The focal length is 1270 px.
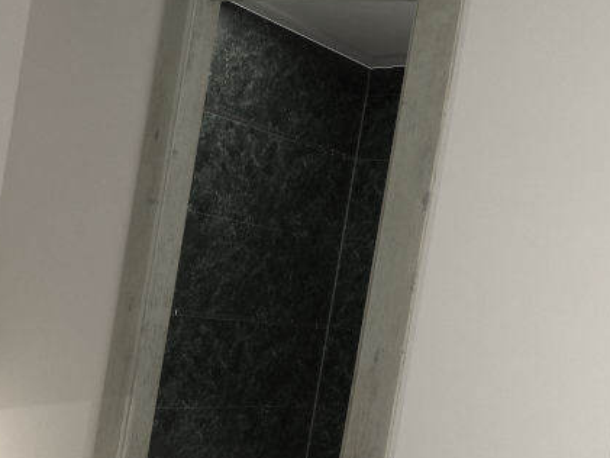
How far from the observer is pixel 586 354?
392 centimetres

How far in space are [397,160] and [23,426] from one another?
2.24 m

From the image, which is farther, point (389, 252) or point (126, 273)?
point (126, 273)

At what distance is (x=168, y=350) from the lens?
7046 mm

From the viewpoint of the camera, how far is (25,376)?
5.62 meters

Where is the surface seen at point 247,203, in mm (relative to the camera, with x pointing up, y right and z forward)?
(143, -330, 7499)

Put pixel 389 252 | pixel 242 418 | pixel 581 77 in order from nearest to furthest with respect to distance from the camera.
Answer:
pixel 581 77 → pixel 389 252 → pixel 242 418

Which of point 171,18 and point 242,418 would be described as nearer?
point 171,18

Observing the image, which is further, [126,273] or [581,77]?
[126,273]

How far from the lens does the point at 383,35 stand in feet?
24.5

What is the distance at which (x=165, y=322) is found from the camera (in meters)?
5.26

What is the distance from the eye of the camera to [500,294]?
4101 mm

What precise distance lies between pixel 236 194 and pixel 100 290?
215 centimetres

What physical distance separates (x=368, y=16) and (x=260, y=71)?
79cm

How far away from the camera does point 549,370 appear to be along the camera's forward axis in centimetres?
398

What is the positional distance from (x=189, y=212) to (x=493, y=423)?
3321 millimetres

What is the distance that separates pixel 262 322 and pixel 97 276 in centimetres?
251

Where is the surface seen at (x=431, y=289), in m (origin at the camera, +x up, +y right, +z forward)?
(-0.20, 0.43, 4.24)

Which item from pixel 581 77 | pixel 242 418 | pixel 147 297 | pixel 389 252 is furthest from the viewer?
pixel 242 418

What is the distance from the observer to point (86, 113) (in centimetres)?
557

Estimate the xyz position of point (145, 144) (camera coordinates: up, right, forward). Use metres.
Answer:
(0.34, -0.64, 5.26)

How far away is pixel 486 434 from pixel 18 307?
8.18ft

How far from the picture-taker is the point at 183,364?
7169 mm
